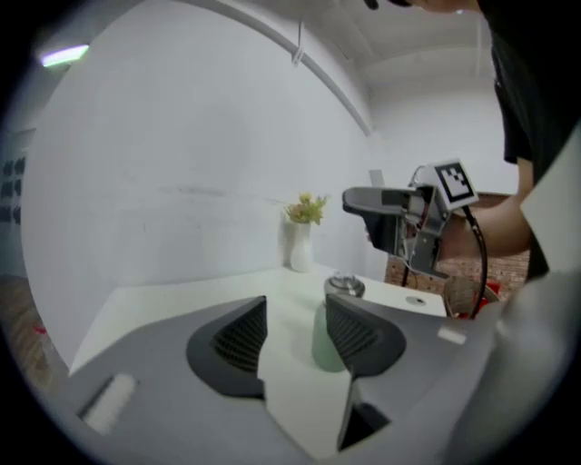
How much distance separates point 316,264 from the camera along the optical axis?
693 mm

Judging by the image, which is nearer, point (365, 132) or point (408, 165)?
point (408, 165)

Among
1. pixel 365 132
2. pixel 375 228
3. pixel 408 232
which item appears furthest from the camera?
pixel 365 132

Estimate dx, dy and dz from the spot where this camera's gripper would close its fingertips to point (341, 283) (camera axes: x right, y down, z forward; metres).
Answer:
(0.053, 0.009, 0.042)

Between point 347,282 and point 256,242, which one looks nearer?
point 347,282

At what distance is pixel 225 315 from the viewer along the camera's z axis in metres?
0.064

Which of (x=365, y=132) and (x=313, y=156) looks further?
(x=365, y=132)

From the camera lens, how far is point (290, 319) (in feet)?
0.881

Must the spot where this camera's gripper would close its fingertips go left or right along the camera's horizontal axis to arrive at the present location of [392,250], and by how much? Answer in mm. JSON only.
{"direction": "right", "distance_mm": 160}

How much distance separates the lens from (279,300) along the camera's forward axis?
1.130 ft

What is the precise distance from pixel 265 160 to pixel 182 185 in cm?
32.7

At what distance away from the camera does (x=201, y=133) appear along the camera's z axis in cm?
34.2

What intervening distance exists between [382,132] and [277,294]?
83.56 inches

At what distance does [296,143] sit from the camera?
2.043 feet

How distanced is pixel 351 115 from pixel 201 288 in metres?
1.774

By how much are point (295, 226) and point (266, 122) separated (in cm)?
48.1

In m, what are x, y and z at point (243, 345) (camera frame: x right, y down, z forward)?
(-0.028, 0.069, 0.067)

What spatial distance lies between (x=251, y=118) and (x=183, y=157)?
0.309 meters

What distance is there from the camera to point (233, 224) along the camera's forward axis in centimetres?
46.3

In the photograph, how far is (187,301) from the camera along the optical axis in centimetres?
27.1

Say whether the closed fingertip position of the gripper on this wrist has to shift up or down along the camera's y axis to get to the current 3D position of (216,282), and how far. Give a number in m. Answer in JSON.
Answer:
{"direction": "down", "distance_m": 0.114}

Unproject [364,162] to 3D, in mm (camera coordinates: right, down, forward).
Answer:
(802, -759, 1291)

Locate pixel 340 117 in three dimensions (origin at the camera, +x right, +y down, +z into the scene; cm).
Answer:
(42.6, -97.0, 92.4)

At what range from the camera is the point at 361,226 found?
4.260ft

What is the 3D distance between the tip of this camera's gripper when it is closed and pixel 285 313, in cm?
22.4

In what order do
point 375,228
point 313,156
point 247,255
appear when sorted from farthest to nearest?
point 313,156
point 247,255
point 375,228

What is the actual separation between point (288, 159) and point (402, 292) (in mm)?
694
